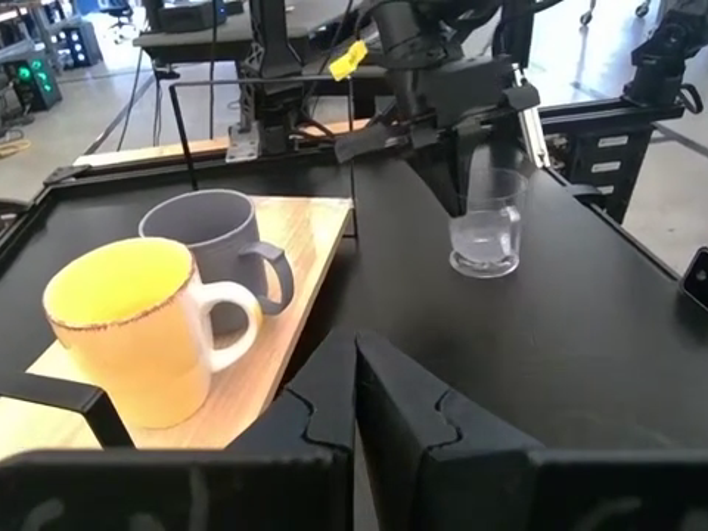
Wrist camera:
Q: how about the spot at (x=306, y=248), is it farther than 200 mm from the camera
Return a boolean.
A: true
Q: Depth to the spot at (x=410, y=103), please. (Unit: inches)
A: Its depth is about 15.9 in.
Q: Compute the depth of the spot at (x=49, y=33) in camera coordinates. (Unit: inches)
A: Its depth is about 172.0 in.
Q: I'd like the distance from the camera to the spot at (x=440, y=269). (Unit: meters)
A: Looks like 0.503 m.
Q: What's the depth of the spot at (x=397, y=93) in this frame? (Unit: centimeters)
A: I'd say 41.5 cm.
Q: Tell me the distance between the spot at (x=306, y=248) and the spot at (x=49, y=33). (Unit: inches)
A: It comes to 211.1 in.
